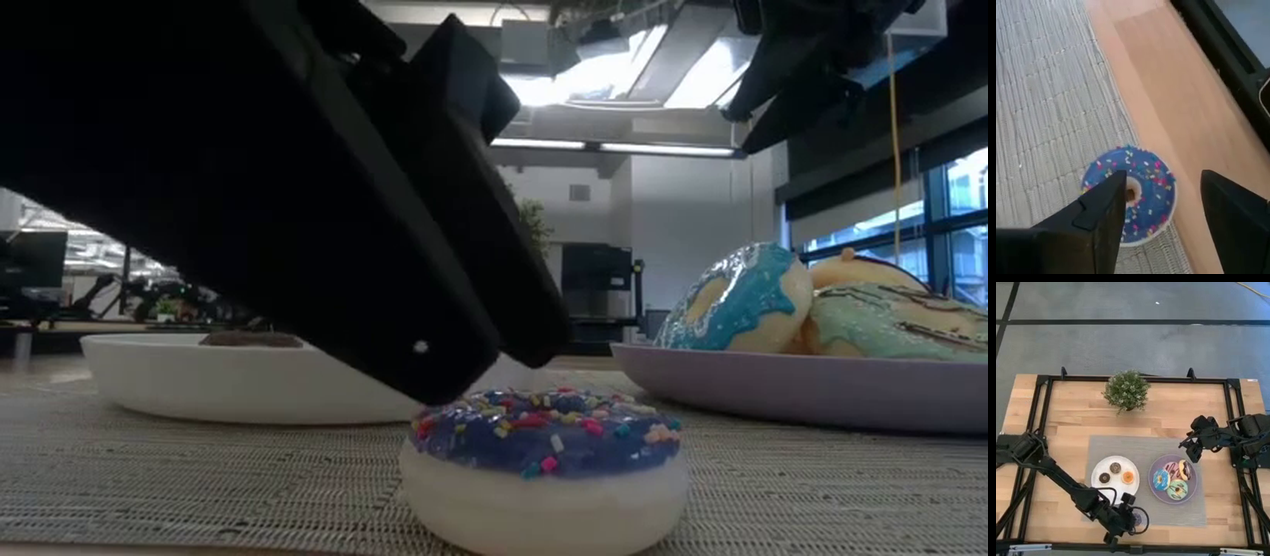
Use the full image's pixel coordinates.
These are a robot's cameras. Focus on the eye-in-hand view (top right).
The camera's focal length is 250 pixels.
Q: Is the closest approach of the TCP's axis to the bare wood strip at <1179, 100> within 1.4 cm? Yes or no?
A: no
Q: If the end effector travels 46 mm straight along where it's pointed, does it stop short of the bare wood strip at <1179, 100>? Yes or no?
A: yes
